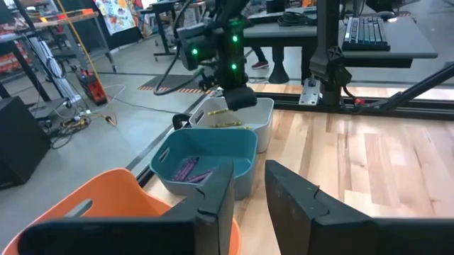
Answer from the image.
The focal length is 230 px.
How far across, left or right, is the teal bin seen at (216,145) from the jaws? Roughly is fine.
left: 4 cm
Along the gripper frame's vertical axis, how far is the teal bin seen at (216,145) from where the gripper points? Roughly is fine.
down: 16 cm
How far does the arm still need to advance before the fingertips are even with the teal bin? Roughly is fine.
39 cm
